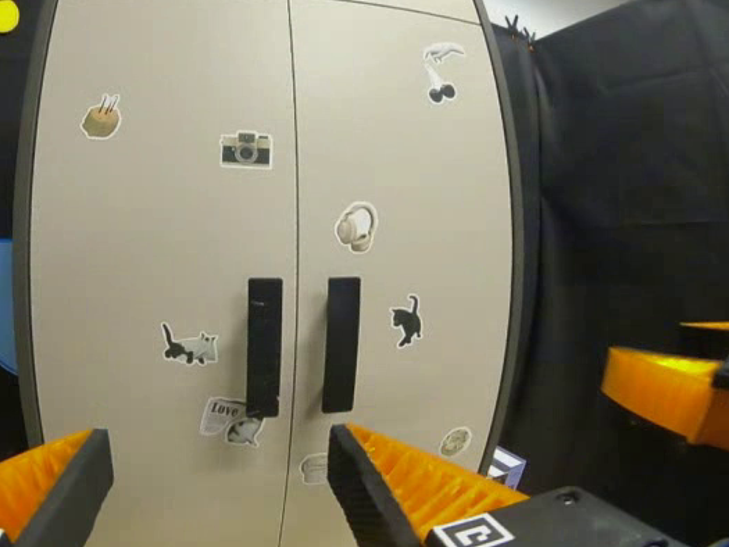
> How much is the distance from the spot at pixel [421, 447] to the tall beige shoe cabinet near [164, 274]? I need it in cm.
36.6 centimetres
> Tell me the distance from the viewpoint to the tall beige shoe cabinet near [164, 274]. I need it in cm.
Roughly 36.6 centimetres.
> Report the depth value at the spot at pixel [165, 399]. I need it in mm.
Its depth is about 377 millimetres.
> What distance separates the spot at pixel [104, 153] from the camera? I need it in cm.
That's 33.6 centimetres.
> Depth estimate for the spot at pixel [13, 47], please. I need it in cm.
I'd say 55.8 centimetres.
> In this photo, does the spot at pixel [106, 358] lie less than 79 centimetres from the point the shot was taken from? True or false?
True
